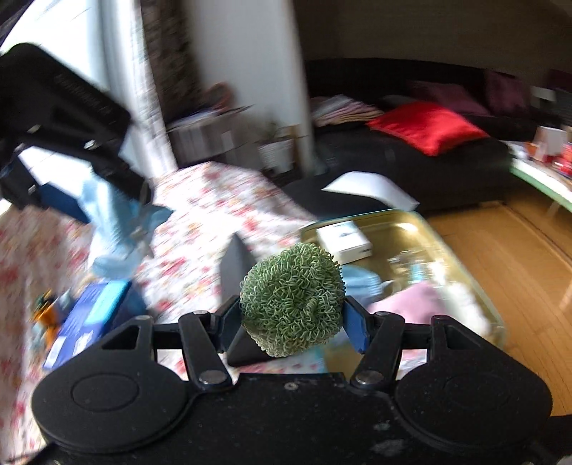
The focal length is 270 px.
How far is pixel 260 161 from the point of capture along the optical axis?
119.2 centimetres

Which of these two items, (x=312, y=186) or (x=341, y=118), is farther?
(x=341, y=118)

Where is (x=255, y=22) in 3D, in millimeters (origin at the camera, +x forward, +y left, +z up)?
(924, 167, 973)

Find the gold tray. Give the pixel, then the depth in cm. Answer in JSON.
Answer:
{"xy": [461, 272], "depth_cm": 28.4}

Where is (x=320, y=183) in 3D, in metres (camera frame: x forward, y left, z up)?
(0.864, -0.093, 0.173)

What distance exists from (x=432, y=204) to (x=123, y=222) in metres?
1.160

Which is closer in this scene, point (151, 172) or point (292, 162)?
point (292, 162)

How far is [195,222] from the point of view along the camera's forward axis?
1.681 feet

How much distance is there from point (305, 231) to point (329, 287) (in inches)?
11.85

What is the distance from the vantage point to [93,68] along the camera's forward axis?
2.774ft

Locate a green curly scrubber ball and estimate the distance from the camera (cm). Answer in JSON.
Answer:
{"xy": [291, 300], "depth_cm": 11.4}

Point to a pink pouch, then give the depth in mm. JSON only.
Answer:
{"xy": [418, 300], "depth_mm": 235}

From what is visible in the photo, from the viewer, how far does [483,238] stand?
91.0cm

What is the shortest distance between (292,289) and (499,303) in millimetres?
858

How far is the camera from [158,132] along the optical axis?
89.1 cm

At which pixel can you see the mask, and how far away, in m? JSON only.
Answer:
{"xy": [118, 232], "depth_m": 0.127}

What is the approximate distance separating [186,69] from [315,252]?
1.292m

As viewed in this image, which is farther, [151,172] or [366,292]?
[151,172]

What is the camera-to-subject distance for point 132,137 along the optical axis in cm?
117.4

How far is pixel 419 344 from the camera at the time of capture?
0.080 meters

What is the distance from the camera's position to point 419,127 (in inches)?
37.65
